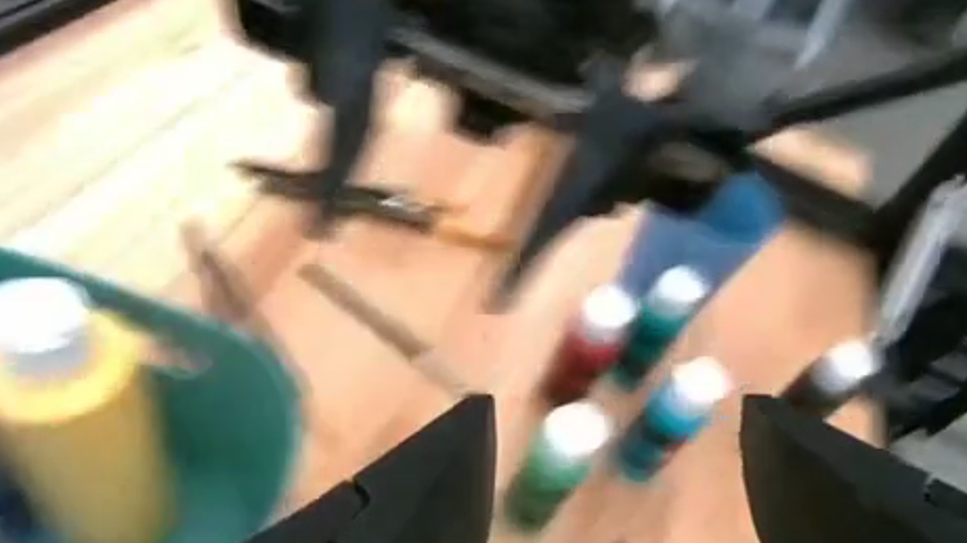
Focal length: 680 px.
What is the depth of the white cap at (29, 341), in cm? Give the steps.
True size ≈ 3.3 cm
Endpoints: (29, 279), (29, 378)
Size in pixels = 378 - 279 = 99 px
Depth = focal length * true size / size in pixels = 680 * 3.3 / 99 = 22.7 cm
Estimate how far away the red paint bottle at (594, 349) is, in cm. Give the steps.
True size ≈ 3.3 cm
Endpoints: (565, 334), (615, 360)
Size in pixels = sqrt((615 - 565)^2 + (360 - 334)^2) = 56 px
Depth = focal length * true size / size in pixels = 680 * 3.3 / 56 = 40.1 cm
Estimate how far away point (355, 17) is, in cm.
19.7
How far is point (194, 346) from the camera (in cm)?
29.9
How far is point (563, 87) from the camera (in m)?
0.227
